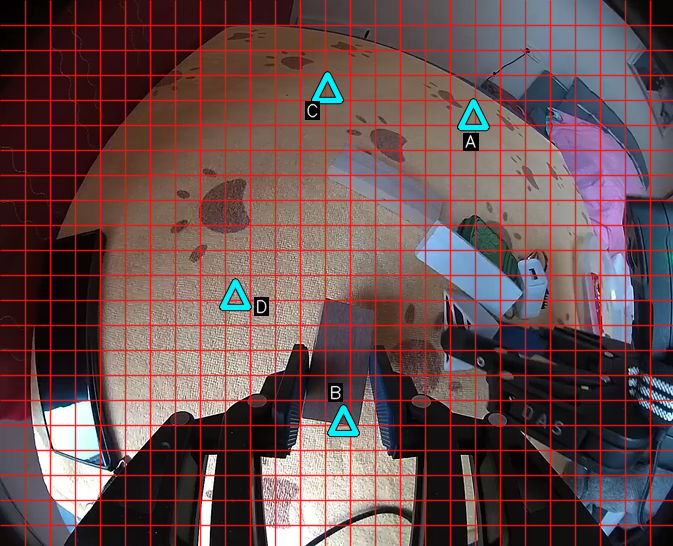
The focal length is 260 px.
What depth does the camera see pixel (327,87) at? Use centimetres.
~22.2 cm

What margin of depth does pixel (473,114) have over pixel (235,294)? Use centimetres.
~14.1 cm

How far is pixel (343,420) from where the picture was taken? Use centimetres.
~11.0 cm

